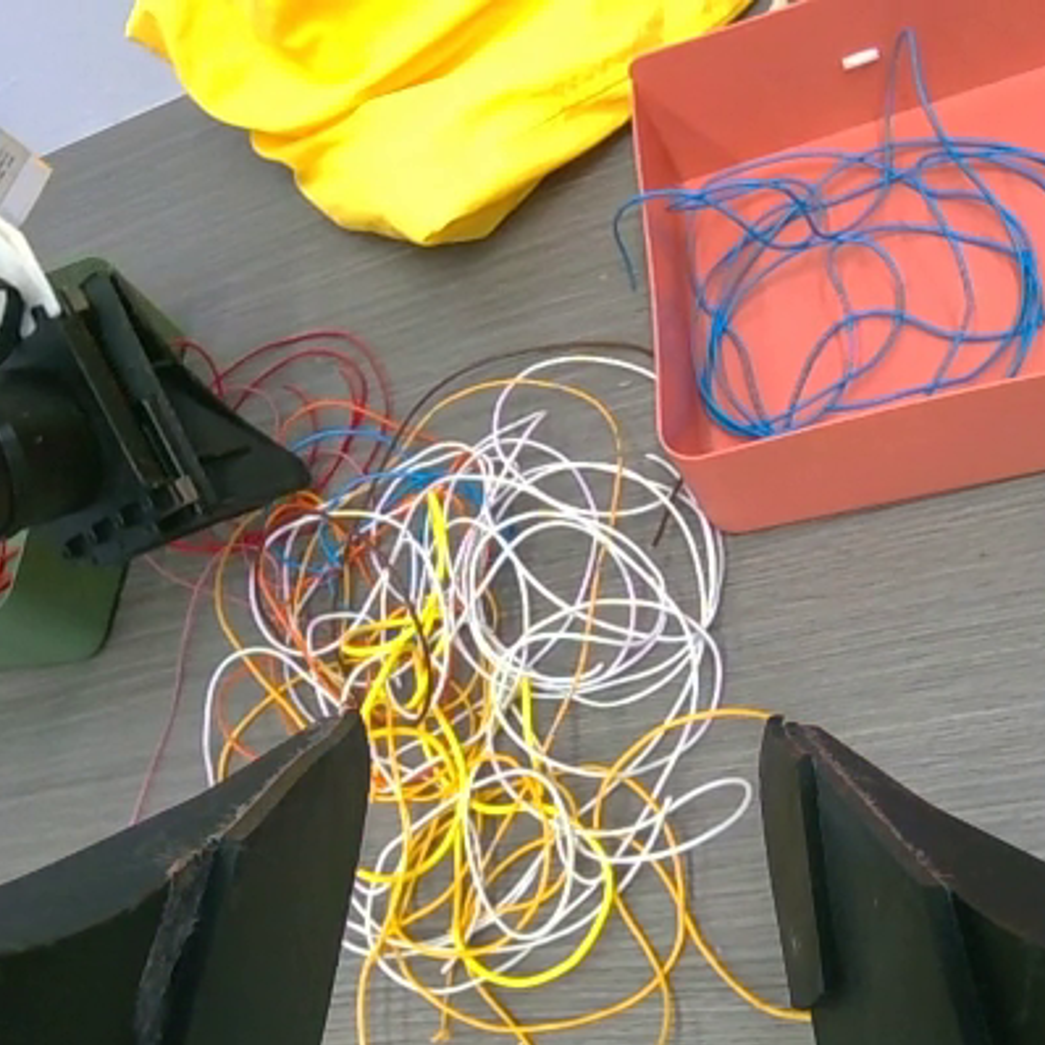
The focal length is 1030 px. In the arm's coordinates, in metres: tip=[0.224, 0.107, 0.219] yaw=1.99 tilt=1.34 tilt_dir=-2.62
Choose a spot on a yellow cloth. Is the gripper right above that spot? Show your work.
Yellow cloth: at (418, 116)
Where the gripper would land: (831, 949)
Error right in the image ≈ -0.146 m
Error up in the image ≈ 0.380 m
Image right, in the arm's axes = (cos(yaw), sin(yaw)) = (cos(1.99), sin(1.99)) = (-0.407, 0.913)
Image up, in the arm's axes = (-sin(yaw), cos(yaw)) = (-0.913, -0.407)
Move = error right × image right + error up × image up = -0.146 × (-0.407, 0.913) + 0.380 × (-0.913, -0.407) = (-0.288, -0.288) m
New position = tip + move = (0.224, 0.107) + (-0.288, -0.288) = (-0.064, -0.181) m
Distance to move = √((-0.288)² + (-0.288)²) = 0.407 m
Lined up (within 0.02 m)? 0.407 ≥ 0.02, so no
